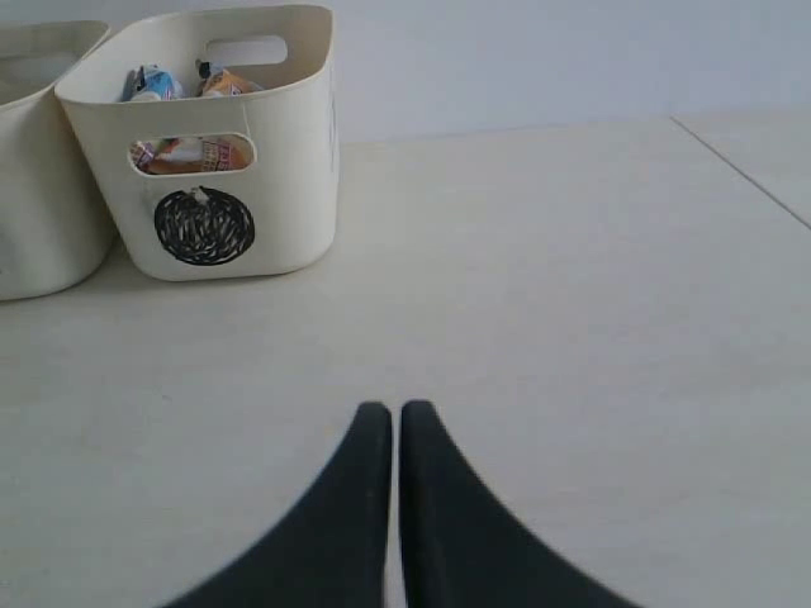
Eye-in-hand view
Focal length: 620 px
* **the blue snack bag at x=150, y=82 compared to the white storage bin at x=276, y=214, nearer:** The white storage bin.
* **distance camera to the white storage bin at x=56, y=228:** 45.0 cm.
